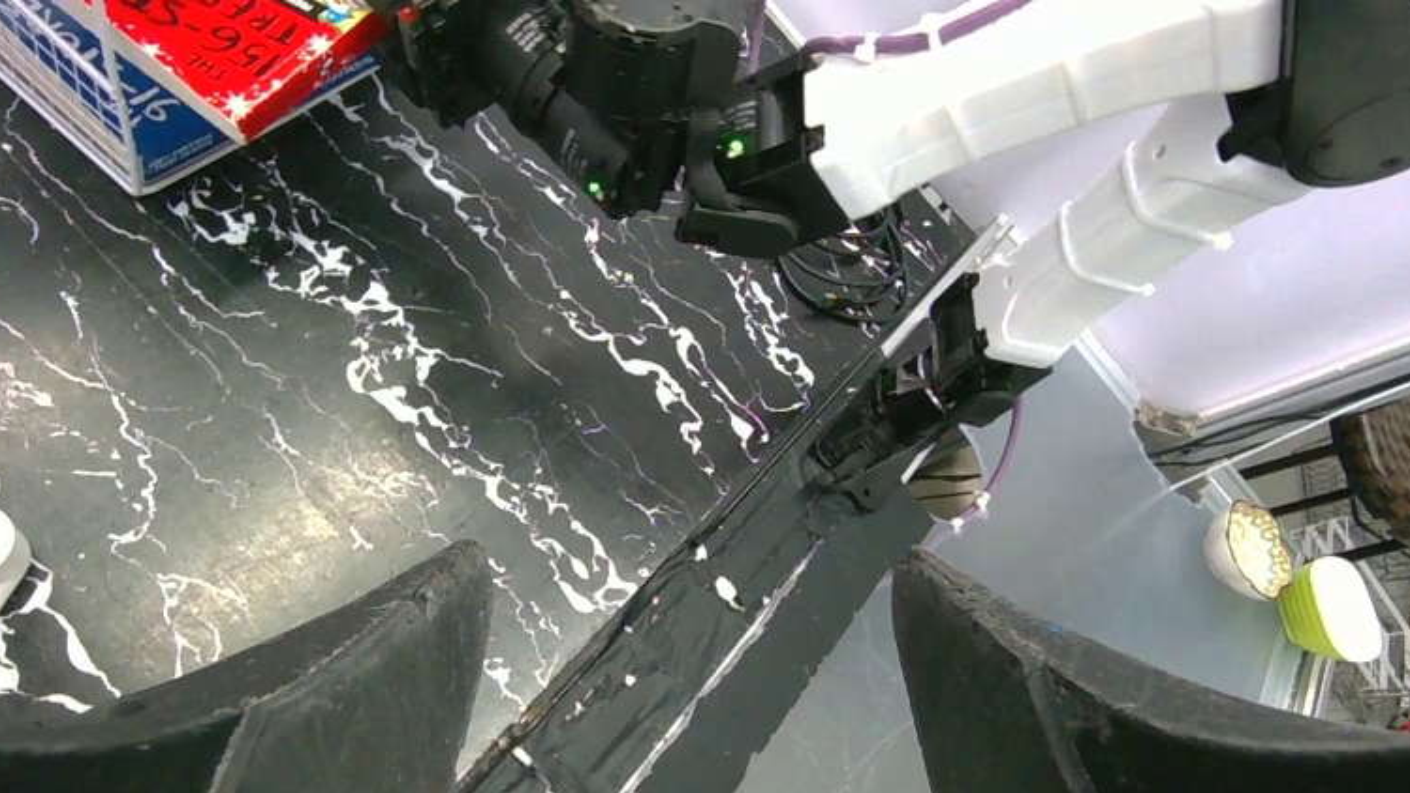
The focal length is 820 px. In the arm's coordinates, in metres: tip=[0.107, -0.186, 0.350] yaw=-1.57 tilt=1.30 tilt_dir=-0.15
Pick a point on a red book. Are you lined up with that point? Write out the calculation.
Red book: at (243, 55)
Going straight down, the gripper lands at: (388, 703)
Gap right in the picture ≈ -0.121 m
Gap up in the picture ≈ 0.262 m
Picture right, in the arm's axes = (cos(yaw), sin(yaw)) = (cos(-1.57), sin(-1.57)) = (0.001, -1.000)
Picture up, in the arm's axes = (-sin(yaw), cos(yaw)) = (1.000, 0.001)
Move = gap right * picture right + gap up * picture up = -0.121 * (0.001, -1.000) + 0.262 * (1.000, 0.001) = (0.262, 0.121) m
Target = tip + move = (0.107, -0.186) + (0.262, 0.121) = (0.369, -0.065) m
Length of the move = sqrt(0.262^2 + 0.121^2) = 0.289 m
Lined up (within 0.02 m)? 0.289 >= 0.02, so no
